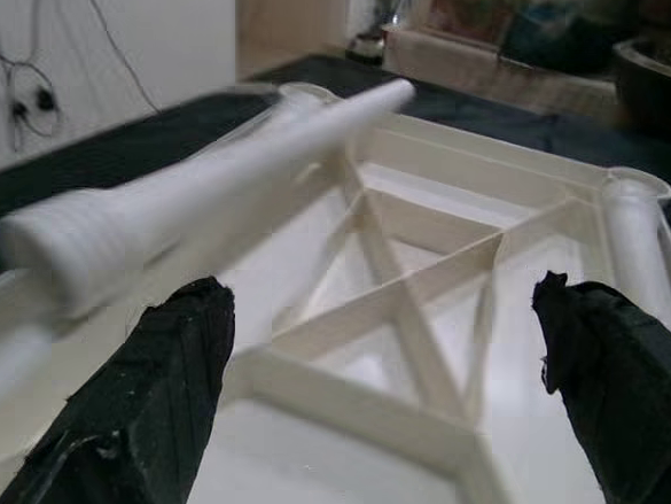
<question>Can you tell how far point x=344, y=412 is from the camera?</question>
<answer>Approx. 0.194 m</answer>
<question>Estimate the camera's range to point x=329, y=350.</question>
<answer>Approx. 0.228 m</answer>
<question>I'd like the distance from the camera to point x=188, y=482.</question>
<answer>Approx. 0.078 m</answer>
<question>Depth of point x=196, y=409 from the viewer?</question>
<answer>Approx. 0.081 m</answer>
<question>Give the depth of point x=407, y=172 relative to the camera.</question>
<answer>Approx. 0.397 m</answer>
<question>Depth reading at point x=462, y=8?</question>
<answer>Approx. 0.938 m</answer>
